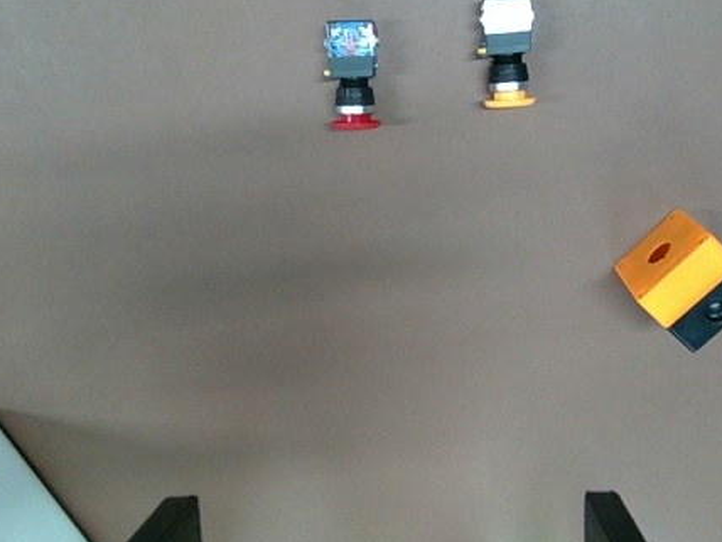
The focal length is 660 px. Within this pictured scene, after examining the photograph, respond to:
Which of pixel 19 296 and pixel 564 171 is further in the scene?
pixel 19 296

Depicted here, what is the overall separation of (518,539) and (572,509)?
64mm

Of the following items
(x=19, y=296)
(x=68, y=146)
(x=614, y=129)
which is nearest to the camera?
(x=614, y=129)

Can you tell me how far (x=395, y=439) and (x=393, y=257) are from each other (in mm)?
182

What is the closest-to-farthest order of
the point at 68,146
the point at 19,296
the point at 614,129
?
1. the point at 614,129
2. the point at 68,146
3. the point at 19,296

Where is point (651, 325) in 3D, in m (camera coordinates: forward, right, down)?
(0.545, 0.254, 0.047)

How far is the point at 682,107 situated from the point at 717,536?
431 mm

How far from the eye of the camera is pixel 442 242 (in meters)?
0.542

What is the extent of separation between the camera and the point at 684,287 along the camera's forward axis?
45.2 cm

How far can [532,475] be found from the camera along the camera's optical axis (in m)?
0.614

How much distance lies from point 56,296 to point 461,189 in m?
0.364

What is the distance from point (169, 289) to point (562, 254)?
1.109 feet

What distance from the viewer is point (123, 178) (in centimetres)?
55.4

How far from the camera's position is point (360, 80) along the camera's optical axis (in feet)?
1.580

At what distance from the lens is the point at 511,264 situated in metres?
0.541

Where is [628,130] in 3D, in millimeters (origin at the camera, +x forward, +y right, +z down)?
(490, 210, -110)

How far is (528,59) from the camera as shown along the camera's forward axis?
48.1cm

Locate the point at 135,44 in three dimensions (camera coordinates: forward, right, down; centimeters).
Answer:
(51.5, -16.9, -17.2)

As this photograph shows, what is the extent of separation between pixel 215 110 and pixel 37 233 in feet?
0.628

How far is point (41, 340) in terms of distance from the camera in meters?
0.617

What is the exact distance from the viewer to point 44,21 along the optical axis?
51.6 centimetres

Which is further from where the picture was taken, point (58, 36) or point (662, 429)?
point (662, 429)
